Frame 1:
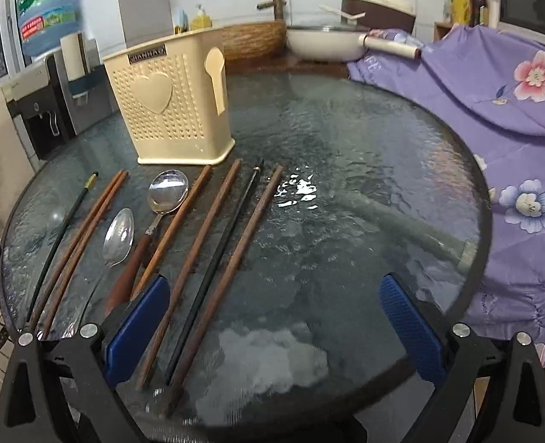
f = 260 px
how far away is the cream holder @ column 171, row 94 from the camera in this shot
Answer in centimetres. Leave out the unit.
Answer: 24.4
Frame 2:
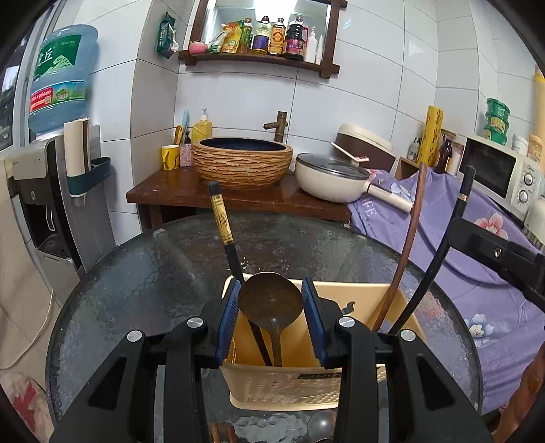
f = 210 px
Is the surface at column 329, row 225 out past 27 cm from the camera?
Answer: yes
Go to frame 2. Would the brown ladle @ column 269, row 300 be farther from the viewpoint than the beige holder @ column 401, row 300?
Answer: no
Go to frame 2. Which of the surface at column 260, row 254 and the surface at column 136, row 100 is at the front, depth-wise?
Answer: surface at column 260, row 254
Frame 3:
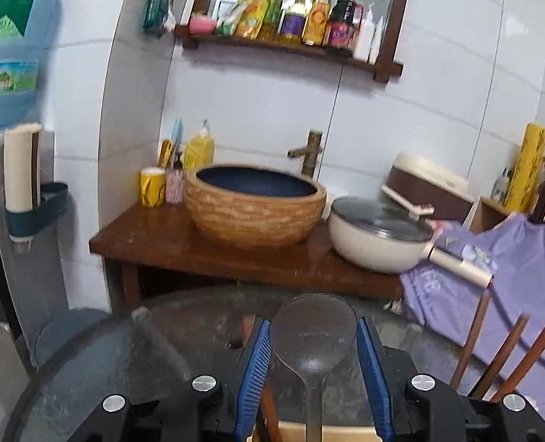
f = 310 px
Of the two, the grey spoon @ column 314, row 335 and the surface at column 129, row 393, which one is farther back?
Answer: surface at column 129, row 393
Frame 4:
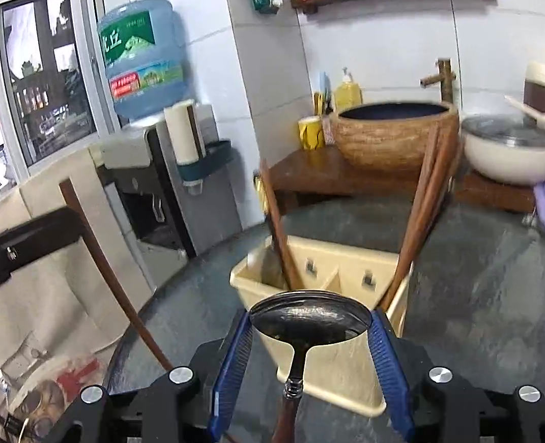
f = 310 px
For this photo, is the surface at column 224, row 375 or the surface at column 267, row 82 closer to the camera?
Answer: surface at column 224, row 375
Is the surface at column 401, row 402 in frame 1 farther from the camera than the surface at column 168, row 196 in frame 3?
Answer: no
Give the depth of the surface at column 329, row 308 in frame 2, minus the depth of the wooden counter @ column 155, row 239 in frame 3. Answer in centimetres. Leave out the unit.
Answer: -64.6
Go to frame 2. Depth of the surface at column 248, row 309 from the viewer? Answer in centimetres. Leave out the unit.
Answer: 11.2
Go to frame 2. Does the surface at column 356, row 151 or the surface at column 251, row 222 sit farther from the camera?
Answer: surface at column 356, row 151
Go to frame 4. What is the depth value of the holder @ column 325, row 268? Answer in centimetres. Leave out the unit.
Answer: 28.9
